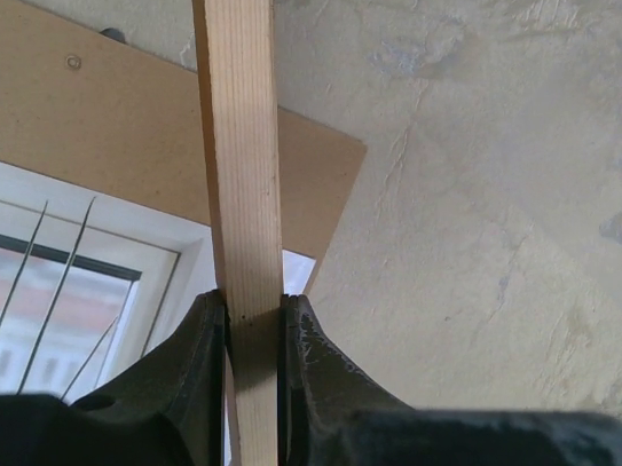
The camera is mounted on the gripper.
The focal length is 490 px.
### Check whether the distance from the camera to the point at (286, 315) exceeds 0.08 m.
yes

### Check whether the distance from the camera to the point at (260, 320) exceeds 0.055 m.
yes

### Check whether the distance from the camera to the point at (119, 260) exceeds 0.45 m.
no

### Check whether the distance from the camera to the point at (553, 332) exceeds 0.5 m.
no

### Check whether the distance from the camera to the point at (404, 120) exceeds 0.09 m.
yes

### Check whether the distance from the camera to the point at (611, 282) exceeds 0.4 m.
no

